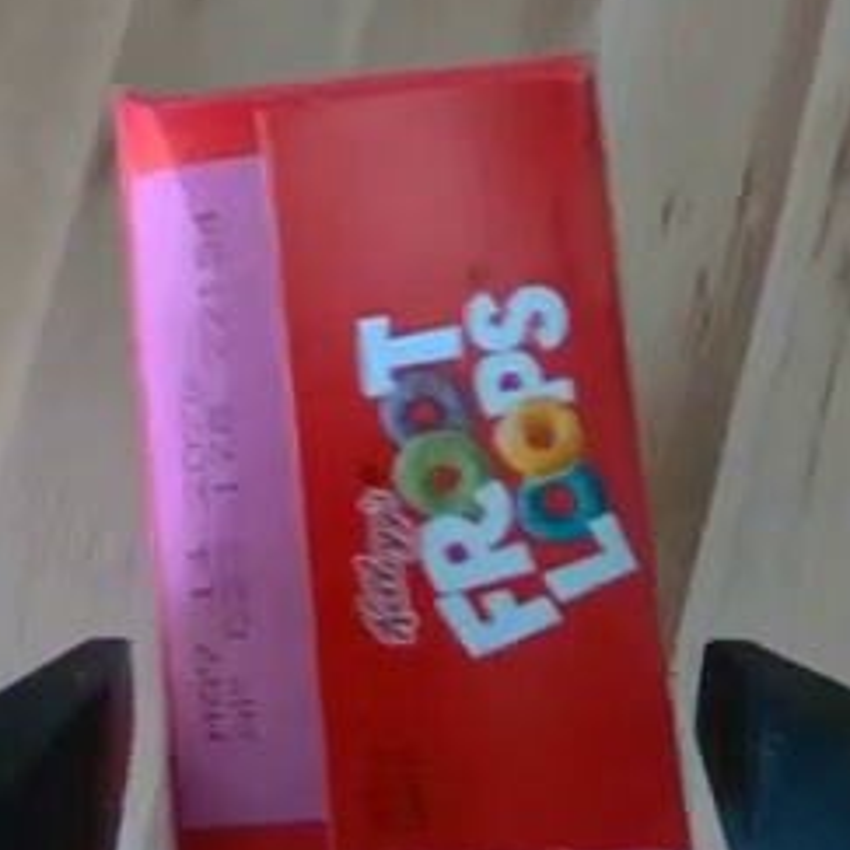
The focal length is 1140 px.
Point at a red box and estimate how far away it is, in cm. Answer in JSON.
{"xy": [404, 547], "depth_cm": 9.3}
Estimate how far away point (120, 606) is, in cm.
21.5
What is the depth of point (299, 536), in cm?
9.3
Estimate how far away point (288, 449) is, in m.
0.094
